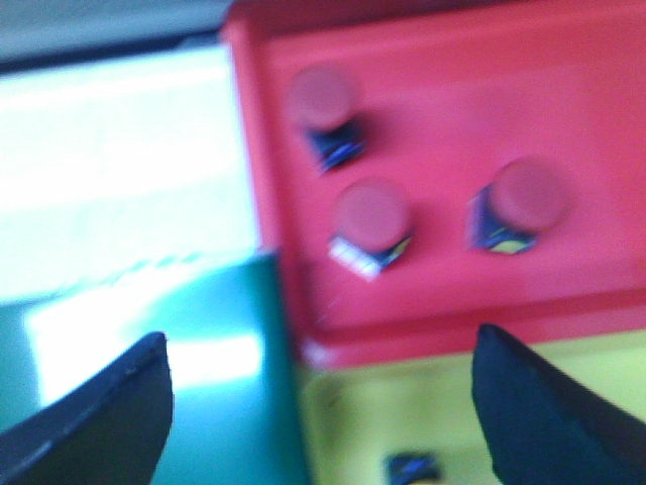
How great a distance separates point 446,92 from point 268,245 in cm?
16.1

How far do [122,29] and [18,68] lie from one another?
8.4cm

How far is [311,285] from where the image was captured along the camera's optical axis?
0.31m

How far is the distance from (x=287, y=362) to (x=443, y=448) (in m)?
0.12

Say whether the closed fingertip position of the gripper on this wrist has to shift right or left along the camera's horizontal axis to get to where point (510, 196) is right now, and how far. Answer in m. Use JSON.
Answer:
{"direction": "right", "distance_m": 0.091}

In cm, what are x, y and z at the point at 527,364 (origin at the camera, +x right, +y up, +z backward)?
(3.9, -2.5, -9.3)

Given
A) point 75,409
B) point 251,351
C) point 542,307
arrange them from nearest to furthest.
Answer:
point 75,409, point 251,351, point 542,307

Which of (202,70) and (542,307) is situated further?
(202,70)

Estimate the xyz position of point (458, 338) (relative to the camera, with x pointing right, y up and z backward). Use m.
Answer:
(0.076, -0.059, -0.274)

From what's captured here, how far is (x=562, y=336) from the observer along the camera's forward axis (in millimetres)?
271

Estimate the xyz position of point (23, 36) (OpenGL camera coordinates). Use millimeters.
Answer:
(-200, 131, -338)

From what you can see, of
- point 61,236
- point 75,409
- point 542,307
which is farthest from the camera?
point 61,236

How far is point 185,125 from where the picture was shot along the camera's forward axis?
1.130 feet

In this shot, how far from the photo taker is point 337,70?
0.858ft

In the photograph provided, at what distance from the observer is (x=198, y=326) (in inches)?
9.55

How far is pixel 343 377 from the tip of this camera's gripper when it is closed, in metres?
0.19

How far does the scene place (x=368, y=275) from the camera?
1.025ft

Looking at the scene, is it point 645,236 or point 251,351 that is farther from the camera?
point 645,236

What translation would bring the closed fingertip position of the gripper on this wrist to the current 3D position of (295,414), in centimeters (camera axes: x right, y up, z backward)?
(-1.4, -5.4, -11.7)

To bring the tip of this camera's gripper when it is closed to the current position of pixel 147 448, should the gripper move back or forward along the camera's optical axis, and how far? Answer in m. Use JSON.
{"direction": "back", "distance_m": 0.017}

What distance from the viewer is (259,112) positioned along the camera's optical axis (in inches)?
12.36

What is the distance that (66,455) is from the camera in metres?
0.07

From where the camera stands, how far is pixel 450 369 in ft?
0.97

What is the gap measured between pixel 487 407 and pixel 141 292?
187 mm

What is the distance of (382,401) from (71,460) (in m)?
0.25

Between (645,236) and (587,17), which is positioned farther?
(587,17)

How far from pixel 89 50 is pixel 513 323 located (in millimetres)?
336
